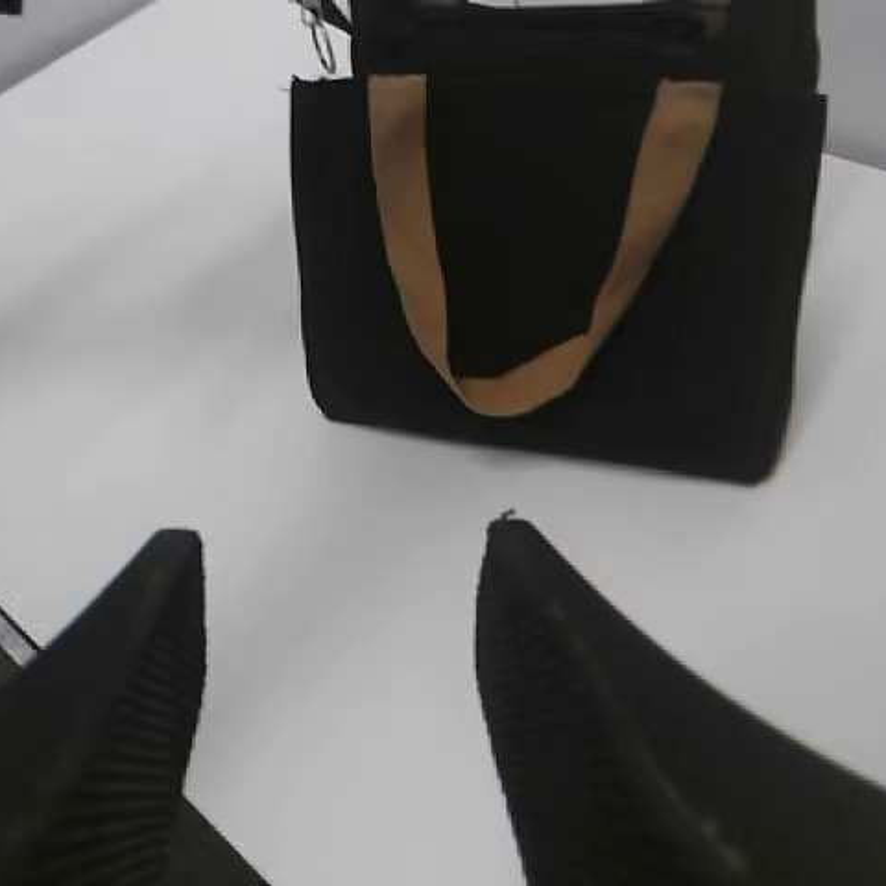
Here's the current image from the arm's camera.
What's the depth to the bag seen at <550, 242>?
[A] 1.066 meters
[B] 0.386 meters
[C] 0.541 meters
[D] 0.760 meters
[B]
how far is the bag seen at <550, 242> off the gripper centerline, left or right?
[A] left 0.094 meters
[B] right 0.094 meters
[B]
